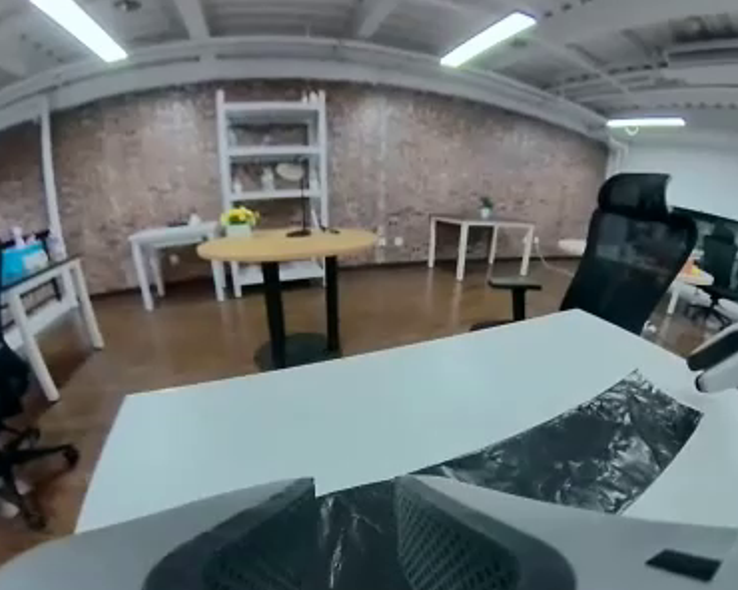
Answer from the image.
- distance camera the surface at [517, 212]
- roughly 4628 mm
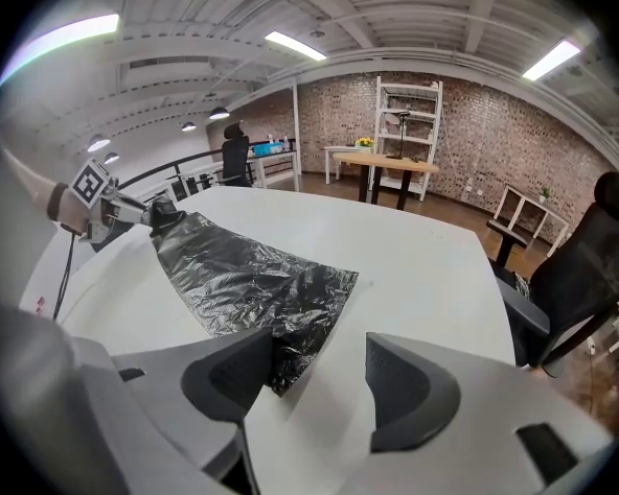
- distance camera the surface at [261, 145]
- roughly 2202 mm
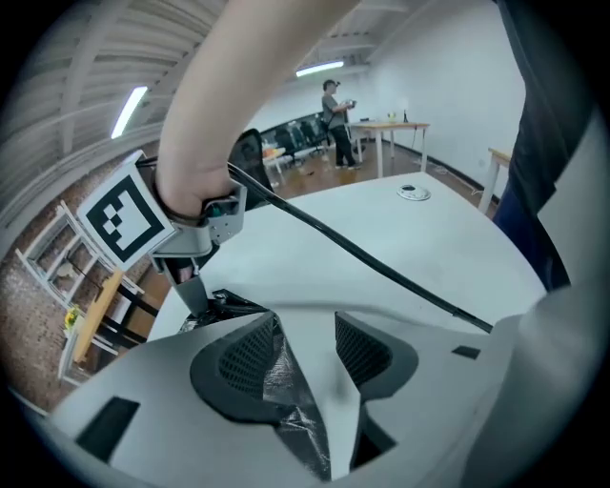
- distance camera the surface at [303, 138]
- roughly 4176 mm
